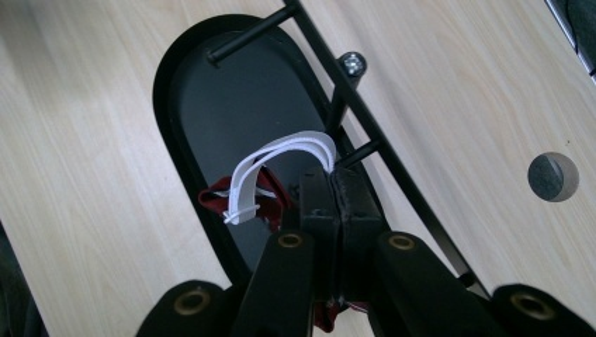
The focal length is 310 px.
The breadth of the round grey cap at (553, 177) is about 5 cm.
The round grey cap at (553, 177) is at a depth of 30 cm.
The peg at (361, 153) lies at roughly 10 cm from the camera.
